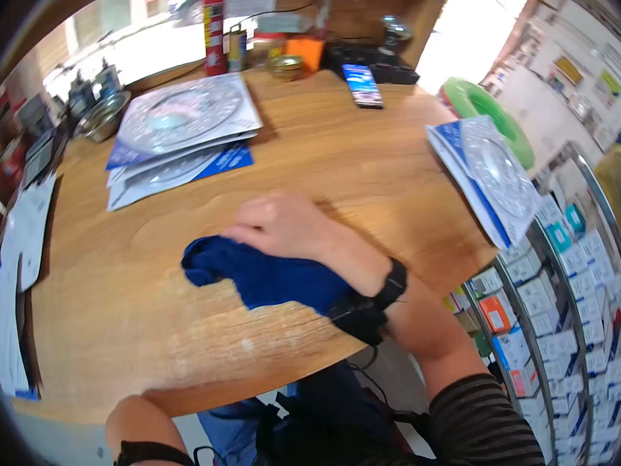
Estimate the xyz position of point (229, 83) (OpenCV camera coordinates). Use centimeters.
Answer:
(-18.4, -32.8, 43.1)

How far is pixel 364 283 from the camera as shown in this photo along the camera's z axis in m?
0.24

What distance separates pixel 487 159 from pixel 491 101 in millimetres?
791

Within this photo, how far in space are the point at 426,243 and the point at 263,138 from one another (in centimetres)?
33.9

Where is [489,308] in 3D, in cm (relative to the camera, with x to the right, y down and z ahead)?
(70.8, 30.4, 71.9)

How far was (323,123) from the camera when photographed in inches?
17.75

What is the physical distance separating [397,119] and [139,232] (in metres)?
0.59

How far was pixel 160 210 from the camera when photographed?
316 millimetres

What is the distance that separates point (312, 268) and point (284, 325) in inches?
3.08

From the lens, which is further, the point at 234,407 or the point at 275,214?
the point at 234,407

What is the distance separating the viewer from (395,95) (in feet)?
2.09

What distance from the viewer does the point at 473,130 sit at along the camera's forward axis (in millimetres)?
405

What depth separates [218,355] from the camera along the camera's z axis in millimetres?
242

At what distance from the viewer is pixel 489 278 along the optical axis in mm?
698

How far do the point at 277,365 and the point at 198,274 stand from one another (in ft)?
0.48

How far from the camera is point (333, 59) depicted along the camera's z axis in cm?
57.0

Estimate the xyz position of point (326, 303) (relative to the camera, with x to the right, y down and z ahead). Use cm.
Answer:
(1.9, 8.7, 28.5)

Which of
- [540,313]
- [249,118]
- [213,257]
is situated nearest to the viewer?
[213,257]

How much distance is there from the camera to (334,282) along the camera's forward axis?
28.5cm

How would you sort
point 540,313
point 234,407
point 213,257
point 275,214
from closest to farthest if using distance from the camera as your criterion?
1. point 275,214
2. point 213,257
3. point 234,407
4. point 540,313

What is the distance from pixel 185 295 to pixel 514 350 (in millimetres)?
1087

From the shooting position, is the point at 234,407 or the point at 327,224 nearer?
the point at 327,224
